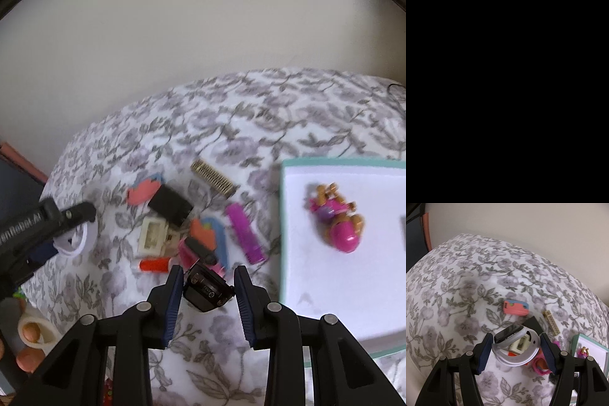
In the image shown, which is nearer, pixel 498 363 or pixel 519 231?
pixel 498 363

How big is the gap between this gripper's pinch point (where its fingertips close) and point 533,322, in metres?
0.122

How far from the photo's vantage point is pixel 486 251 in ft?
1.355

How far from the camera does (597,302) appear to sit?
0.371m

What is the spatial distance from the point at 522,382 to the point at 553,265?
1.683 feet

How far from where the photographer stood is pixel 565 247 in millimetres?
360

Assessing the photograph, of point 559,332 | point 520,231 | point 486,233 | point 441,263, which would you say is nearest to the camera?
point 559,332

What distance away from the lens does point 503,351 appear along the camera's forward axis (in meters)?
0.209

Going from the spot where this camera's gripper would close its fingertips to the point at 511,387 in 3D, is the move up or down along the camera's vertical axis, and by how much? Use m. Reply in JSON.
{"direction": "down", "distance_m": 0.161}

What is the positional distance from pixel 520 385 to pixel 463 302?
10.95 inches

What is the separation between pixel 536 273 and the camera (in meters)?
0.376

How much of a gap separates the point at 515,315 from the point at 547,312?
99mm

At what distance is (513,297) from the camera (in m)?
0.300

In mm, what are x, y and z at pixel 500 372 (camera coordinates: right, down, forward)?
(-20, 163, 190)

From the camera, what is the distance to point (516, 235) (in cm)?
44.2

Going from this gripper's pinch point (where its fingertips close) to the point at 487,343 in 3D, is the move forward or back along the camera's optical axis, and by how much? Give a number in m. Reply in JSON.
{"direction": "back", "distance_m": 0.038}

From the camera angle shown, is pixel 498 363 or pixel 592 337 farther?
pixel 592 337

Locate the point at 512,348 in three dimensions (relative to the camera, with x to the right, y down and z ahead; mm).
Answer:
(9, 97, 198)

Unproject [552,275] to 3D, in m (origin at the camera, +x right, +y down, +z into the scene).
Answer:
(0.199, -0.132, 0.386)

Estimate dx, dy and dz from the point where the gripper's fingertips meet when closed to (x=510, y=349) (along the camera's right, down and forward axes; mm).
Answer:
(-6, 61, 77)

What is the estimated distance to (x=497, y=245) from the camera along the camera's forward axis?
0.456 meters

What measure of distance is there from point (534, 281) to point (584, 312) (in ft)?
0.838

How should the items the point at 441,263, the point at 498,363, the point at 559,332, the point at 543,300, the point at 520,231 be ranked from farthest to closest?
the point at 520,231 > the point at 441,263 > the point at 543,300 > the point at 559,332 > the point at 498,363

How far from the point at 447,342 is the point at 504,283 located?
9.81 inches

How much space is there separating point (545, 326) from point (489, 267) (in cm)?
29.6

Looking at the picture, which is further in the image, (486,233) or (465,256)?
(486,233)

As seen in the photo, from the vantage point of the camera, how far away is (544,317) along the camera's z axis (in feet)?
0.908
